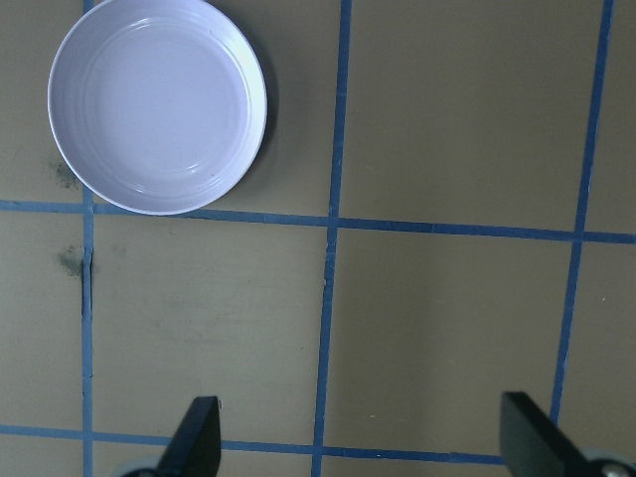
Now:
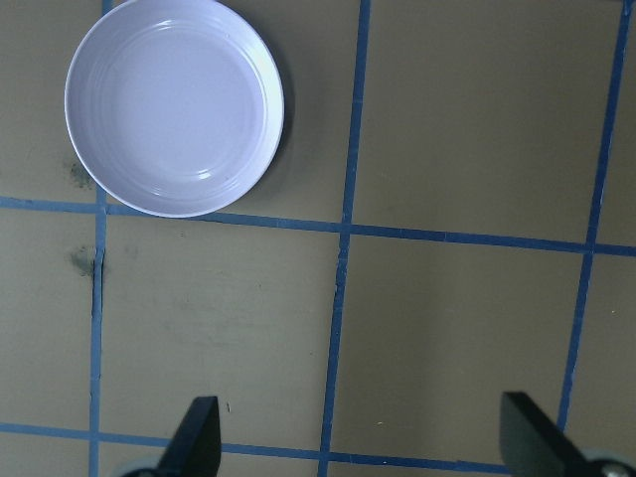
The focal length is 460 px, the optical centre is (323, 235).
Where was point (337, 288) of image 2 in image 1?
[326, 282]
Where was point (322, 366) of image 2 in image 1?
[313, 360]
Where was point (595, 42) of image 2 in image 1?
[579, 28]
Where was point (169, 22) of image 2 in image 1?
[148, 19]
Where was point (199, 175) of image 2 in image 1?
[183, 172]
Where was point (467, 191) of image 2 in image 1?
[454, 181]
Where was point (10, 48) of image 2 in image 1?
out of view
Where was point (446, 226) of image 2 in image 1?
[434, 217]
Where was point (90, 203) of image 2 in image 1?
[77, 203]
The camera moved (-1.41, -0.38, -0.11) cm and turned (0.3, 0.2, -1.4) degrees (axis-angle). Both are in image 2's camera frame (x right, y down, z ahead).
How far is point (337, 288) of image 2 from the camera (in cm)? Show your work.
In image 1: (326, 282)
Lens distortion: small
Without the rotation = (326, 282) rotated by (-0.3, -0.2, 1.4) degrees = (323, 284)
Disparity in x = 323 - 337 = -14 px
Pixels from centre = 323 - 323 = 0 px
Depth = (focal length * move right - pixels from centre * move ahead) / disparity = (460 * (-1.41) - 0 * (-0.11)) / (-14) = (-648.6 - 0) / (-14) = -648.6 / (-14) = 46.3 cm
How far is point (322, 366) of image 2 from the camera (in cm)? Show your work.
In image 1: (313, 360)
Lens distortion: small
Without the rotation = (313, 360) rotated by (-0.3, -0.2, 1.4) degrees = (308, 362)
Disparity in x = 308 - 322 = -14 px
Pixels from centre = 308 - 323 = -15 px
Depth = (focal length * move right - pixels from centre * move ahead) / disparity = (460 * (-1.41) - (-15) * (-0.11)) / (-14) = (-648.6 - 1.65) / (-14) = -650.25 / (-14) = 46.4 cm
